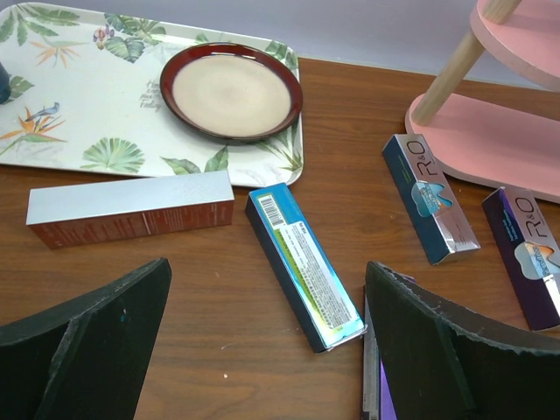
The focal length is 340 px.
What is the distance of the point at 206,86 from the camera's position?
19.57 inches

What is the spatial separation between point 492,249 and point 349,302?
0.252 metres

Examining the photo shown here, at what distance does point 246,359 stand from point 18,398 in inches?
11.79

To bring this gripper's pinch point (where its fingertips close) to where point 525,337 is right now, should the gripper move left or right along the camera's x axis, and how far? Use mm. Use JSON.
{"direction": "right", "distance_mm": 58}

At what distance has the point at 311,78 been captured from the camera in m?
0.577

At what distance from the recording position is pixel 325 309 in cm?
34.0

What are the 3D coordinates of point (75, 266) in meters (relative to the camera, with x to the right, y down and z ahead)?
(-0.220, 0.056, 0.354)

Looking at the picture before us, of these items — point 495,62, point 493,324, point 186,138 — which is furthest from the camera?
point 495,62

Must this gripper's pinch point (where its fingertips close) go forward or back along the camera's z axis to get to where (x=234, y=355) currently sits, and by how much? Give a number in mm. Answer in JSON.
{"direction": "forward", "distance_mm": 191}

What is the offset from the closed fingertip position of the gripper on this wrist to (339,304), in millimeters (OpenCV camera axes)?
(62, 69, 197)

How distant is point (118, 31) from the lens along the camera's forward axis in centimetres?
54.1

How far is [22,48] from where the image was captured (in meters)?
0.486

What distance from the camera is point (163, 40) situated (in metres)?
0.549

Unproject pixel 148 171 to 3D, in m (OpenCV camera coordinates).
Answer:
(-0.170, -0.051, 0.421)

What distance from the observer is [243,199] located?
1.422 feet

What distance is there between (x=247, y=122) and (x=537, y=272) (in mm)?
419

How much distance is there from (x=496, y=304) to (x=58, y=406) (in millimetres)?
477

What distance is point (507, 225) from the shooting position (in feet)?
1.511

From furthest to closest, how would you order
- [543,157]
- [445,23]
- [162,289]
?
[445,23] → [543,157] → [162,289]

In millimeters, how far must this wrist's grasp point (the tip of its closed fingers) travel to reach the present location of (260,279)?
243

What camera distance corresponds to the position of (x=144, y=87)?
0.488 m

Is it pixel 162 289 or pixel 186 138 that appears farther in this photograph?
pixel 186 138

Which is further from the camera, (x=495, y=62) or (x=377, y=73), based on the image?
(x=495, y=62)

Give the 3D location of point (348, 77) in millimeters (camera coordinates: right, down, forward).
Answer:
(111, -238, 598)

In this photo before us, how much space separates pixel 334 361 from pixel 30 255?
0.337m

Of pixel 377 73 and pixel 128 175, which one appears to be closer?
pixel 128 175

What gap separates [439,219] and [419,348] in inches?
14.50
